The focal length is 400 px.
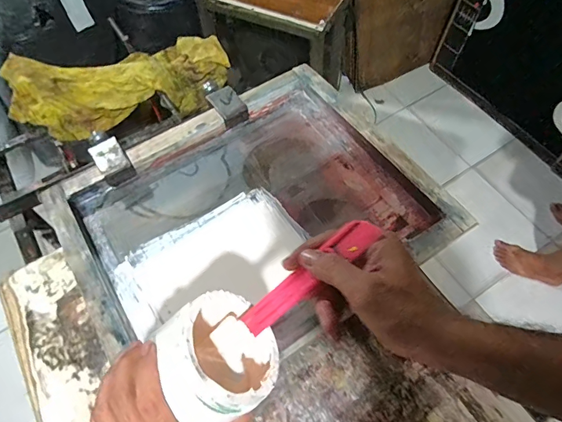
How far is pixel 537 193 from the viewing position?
1.584 m

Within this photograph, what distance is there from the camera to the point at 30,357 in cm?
60.1

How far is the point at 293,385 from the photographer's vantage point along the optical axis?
1.885ft

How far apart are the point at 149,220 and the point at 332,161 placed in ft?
1.143

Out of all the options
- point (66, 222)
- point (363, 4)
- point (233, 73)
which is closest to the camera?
point (66, 222)

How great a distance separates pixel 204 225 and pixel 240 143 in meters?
0.188

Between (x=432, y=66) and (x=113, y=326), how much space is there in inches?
71.31

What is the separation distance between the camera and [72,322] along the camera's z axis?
627mm

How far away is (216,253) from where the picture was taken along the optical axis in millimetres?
652

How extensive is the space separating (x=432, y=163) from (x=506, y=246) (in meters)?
0.441

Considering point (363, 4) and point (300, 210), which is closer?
point (300, 210)

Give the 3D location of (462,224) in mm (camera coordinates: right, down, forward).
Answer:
(285, 21, 629)

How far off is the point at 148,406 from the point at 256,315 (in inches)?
4.23

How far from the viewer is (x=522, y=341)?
28.6 centimetres

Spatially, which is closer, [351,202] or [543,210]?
[351,202]

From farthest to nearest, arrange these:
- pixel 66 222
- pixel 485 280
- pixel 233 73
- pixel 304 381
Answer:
pixel 233 73
pixel 485 280
pixel 66 222
pixel 304 381

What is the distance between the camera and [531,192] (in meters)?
1.592

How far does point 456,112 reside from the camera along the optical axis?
1.796 m

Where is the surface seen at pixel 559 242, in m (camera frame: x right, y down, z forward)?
(1.037, 0.115, 1.483)

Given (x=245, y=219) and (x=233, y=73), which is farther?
(x=233, y=73)

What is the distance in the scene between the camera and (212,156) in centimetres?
75.6

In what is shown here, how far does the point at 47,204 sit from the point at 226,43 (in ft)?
3.726

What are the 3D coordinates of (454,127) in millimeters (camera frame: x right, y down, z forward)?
(763, -366, 1755)
